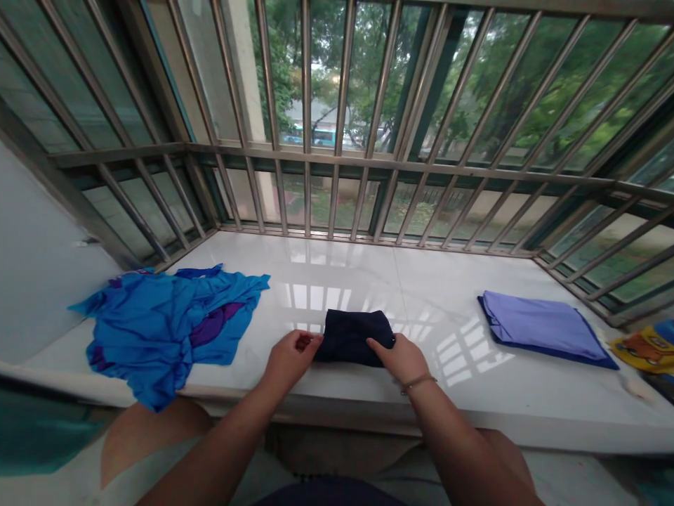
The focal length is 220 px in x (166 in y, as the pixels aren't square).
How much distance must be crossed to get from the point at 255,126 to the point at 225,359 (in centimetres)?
221.8

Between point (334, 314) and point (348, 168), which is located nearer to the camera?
point (334, 314)

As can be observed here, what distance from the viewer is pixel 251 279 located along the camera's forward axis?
2.294ft

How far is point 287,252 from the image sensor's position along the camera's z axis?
3.628 feet

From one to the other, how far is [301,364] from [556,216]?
3.684 feet

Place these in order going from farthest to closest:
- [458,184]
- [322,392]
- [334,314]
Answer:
[458,184], [334,314], [322,392]

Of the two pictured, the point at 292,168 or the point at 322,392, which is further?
the point at 292,168

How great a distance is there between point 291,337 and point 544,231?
1.110 m

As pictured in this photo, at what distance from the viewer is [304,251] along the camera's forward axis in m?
1.079

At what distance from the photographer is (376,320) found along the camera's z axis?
55.5 cm

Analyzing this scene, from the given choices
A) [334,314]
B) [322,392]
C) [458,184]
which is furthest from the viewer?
[458,184]

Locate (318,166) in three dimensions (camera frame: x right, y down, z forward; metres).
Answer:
(-0.066, -0.405, 0.759)

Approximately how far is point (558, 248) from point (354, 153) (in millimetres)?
1047

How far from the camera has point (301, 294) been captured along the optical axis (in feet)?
4.743

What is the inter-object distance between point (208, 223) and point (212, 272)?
1.232ft

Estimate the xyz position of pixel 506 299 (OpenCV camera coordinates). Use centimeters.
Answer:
(52.7, 19.1, 66.6)

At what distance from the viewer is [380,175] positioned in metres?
0.764

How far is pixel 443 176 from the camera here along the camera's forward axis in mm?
726

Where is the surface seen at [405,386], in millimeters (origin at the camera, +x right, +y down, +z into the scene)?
(119, 305, 386)

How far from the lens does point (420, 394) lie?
1.182 ft

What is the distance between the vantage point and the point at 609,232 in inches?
28.87

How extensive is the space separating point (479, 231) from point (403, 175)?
455 mm
